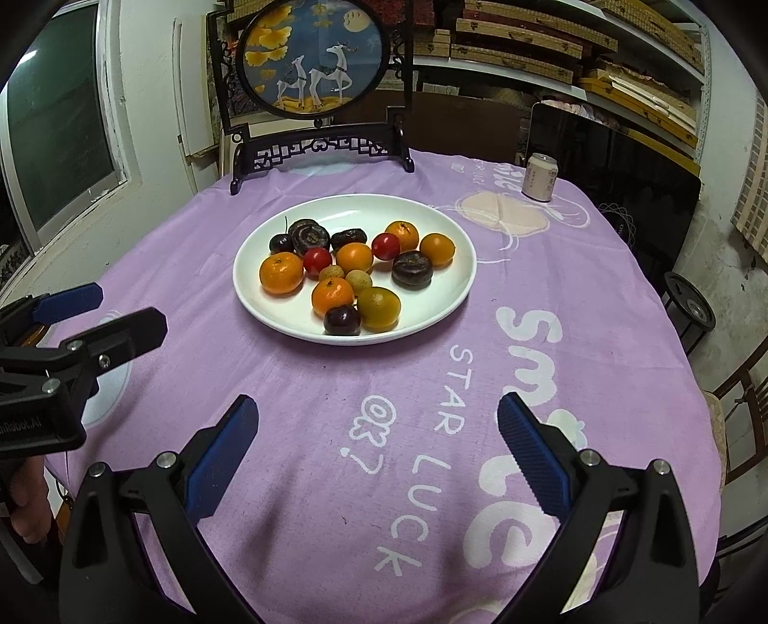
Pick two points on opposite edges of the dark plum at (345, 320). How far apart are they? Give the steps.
Actual size ≈ 3.0 cm
Opposite edges: (323, 320), (360, 320)
Size in the image = 360 - 323 = 37 px
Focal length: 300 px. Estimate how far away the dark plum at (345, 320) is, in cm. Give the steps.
Distance from the camera = focal length * actual size / size in the image = 300 * 3.0 / 37 = 24.3 cm
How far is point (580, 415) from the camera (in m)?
0.194
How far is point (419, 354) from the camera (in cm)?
24.7
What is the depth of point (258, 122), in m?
1.137
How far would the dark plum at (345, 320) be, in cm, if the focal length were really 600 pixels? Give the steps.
Distance from the camera = focal length * actual size / size in the image = 600 * 3.0 / 37 = 48.6 cm
